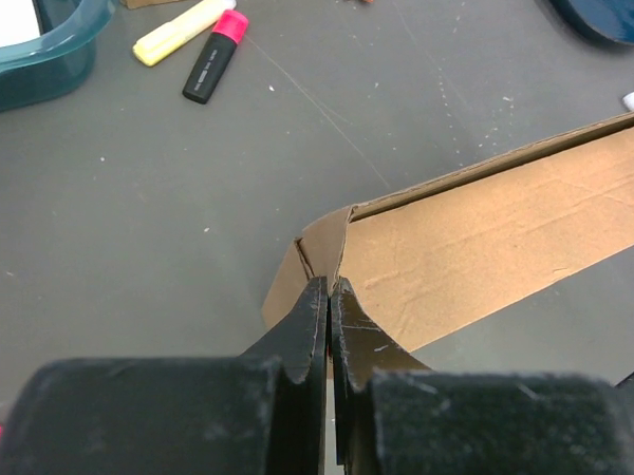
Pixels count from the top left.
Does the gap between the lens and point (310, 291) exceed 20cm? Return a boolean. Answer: False
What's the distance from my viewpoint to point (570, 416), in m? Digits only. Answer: 0.030
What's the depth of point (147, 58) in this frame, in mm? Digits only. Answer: 379
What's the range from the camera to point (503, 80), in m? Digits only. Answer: 0.478
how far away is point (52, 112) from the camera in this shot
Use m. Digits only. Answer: 0.356
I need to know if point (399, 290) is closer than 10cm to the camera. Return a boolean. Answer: False
